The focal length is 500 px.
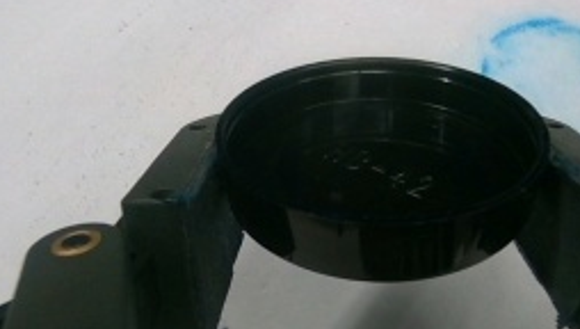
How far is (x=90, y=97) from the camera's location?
7.84 inches

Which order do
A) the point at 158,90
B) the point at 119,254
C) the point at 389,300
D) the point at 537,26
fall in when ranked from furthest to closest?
the point at 158,90, the point at 537,26, the point at 389,300, the point at 119,254

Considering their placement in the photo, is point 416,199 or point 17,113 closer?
point 416,199

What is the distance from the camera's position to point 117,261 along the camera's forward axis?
66 millimetres

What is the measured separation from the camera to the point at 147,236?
7.1 centimetres

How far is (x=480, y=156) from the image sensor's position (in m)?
0.09

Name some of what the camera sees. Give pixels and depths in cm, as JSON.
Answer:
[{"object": "round black cap", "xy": [382, 183], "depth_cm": 8.8}]

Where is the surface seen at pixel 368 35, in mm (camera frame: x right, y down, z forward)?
(29, -47, 181)

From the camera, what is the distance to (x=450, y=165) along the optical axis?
8.8 centimetres

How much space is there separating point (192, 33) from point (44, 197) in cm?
8.2

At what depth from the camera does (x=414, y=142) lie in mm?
94

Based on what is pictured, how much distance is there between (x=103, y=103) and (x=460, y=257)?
0.16m

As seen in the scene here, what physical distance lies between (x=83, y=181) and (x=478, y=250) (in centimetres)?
14.7

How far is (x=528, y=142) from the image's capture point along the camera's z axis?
0.08m

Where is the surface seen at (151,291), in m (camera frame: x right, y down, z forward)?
(-0.019, 0.018, 0.072)

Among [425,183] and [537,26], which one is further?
[537,26]

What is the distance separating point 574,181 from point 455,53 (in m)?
0.11

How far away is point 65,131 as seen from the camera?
0.632 ft
